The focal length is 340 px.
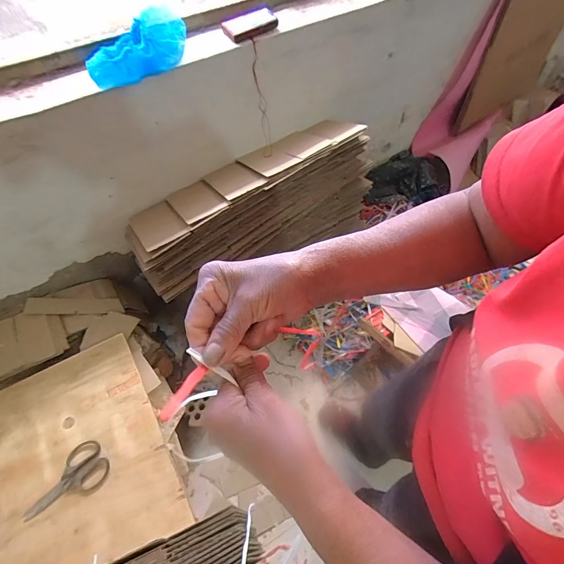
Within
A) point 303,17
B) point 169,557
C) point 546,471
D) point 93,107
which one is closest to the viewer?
point 546,471

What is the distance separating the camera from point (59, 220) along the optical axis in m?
0.848

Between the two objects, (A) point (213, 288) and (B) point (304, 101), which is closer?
(A) point (213, 288)

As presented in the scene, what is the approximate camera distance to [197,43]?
80.7cm

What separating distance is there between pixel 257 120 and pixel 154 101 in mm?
310

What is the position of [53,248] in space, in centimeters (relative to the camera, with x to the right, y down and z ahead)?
(-59.5, -8.6, 89.1)

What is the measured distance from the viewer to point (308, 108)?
110.0 centimetres

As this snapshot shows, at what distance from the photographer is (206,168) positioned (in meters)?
1.026

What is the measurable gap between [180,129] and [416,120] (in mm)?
1161

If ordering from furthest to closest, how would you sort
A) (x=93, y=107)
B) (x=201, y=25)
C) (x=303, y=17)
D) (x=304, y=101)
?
(x=304, y=101) → (x=303, y=17) → (x=201, y=25) → (x=93, y=107)

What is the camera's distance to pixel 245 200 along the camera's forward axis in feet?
3.042

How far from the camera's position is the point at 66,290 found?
39.78 inches

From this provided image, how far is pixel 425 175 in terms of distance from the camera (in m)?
1.507

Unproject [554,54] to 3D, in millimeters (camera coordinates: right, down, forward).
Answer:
(1400, -1170, 1813)

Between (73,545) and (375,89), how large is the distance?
157.8 cm

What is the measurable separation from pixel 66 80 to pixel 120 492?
34.03 inches

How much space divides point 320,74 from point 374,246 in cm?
92.8

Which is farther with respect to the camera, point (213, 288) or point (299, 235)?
point (299, 235)

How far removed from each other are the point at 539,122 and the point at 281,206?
791 mm

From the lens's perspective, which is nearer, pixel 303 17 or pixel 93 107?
pixel 93 107

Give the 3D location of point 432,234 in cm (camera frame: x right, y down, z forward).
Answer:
(13.8, -4.3, 31.9)

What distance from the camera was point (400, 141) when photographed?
1.623 meters

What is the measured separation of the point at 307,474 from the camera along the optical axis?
8.89 inches
